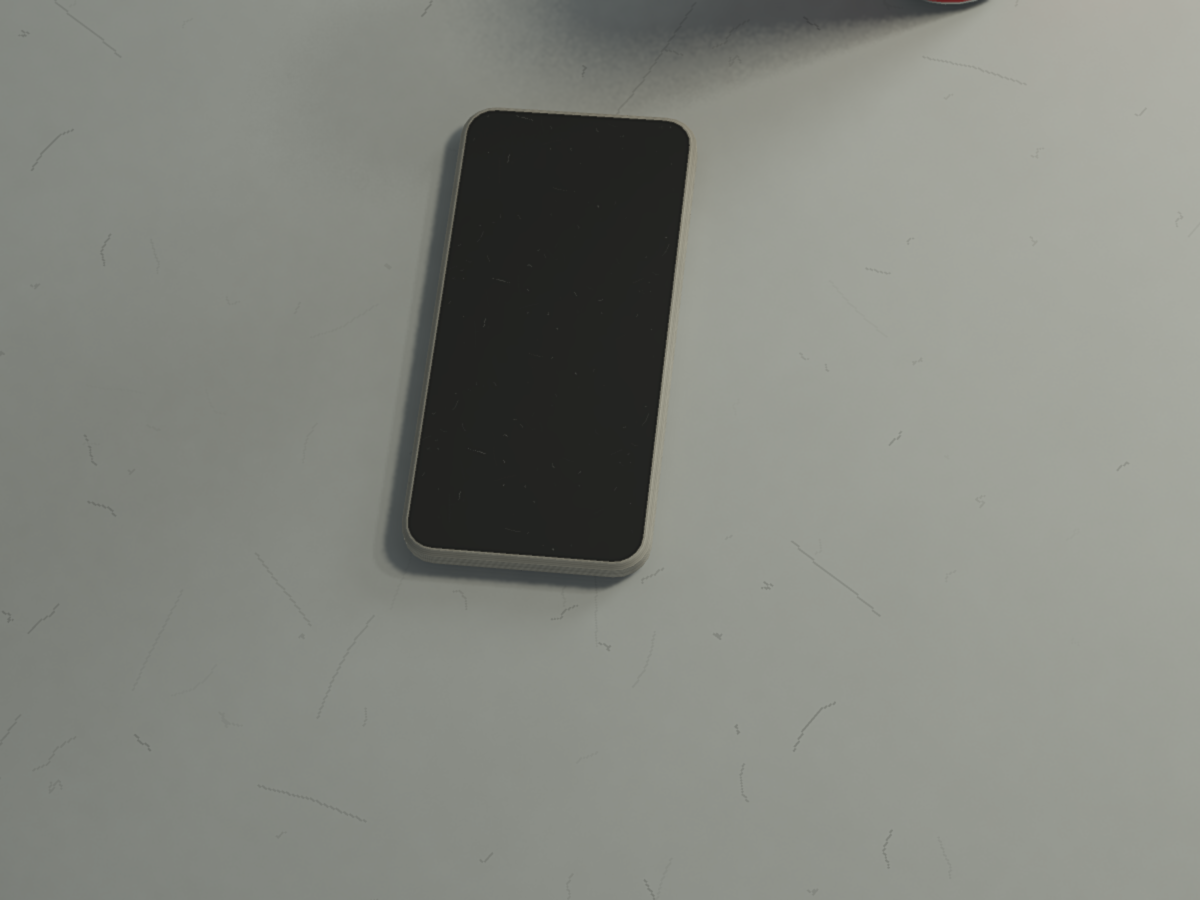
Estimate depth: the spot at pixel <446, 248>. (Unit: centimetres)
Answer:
93.8 centimetres.
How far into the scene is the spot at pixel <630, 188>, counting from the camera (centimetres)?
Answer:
94.2 centimetres.
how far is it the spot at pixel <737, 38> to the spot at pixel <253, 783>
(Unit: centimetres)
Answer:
27.4 centimetres.
